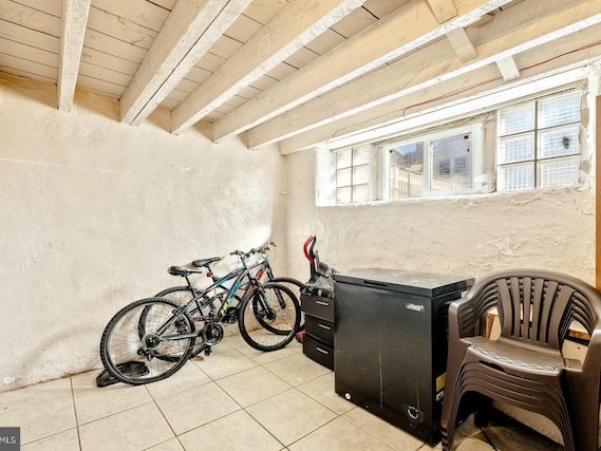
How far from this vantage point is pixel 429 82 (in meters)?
1.74

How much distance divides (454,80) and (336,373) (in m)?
2.06

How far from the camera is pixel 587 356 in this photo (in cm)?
120

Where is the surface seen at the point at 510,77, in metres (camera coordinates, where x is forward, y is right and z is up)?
(1.73, 1.17, 0.82)

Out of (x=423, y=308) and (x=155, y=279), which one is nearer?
(x=423, y=308)

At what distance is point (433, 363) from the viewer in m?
1.58

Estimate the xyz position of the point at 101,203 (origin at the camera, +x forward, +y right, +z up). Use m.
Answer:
(2.32, -1.60, 0.18)

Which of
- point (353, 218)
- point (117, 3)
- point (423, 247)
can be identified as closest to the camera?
point (117, 3)

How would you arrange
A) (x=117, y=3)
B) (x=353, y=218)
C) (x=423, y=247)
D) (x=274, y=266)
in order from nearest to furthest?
(x=117, y=3), (x=423, y=247), (x=353, y=218), (x=274, y=266)

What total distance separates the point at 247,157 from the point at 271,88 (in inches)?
42.5

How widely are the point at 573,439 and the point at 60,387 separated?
290 centimetres

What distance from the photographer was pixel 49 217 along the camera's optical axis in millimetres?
2114

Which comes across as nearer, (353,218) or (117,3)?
(117,3)

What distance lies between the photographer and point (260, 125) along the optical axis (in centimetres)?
298

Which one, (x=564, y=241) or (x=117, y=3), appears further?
(x=564, y=241)

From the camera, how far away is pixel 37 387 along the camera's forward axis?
6.69 feet

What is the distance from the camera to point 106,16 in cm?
144

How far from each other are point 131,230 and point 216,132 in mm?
1200

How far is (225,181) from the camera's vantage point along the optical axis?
3008 millimetres

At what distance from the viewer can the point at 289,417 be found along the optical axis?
178cm

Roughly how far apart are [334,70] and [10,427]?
273cm

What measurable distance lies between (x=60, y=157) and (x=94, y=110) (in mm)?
460

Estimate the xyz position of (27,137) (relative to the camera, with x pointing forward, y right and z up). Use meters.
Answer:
(2.03, -1.94, 0.62)
